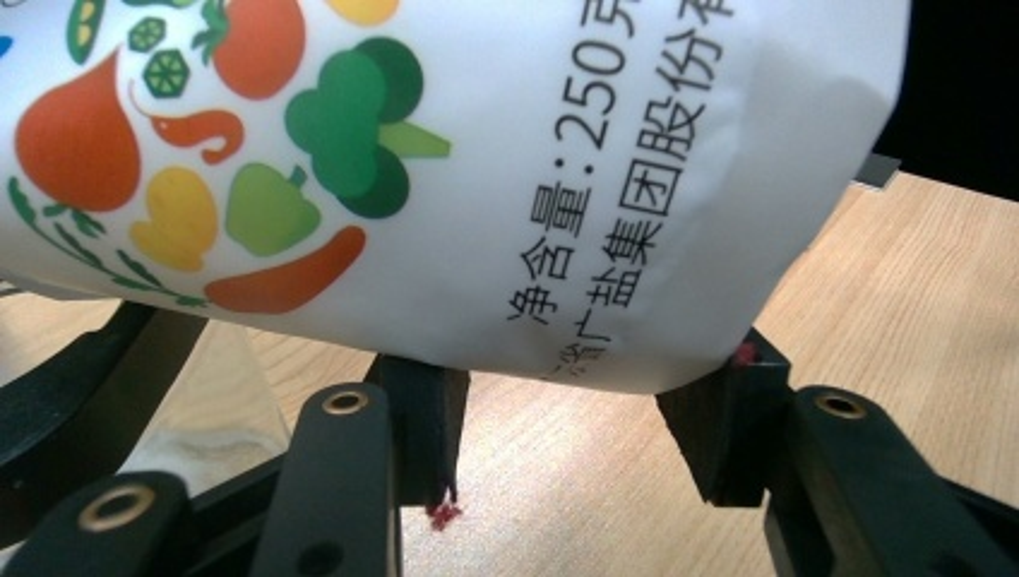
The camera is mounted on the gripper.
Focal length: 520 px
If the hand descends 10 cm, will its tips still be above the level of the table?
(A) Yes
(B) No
B
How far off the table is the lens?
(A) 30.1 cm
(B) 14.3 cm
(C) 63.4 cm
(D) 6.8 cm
B
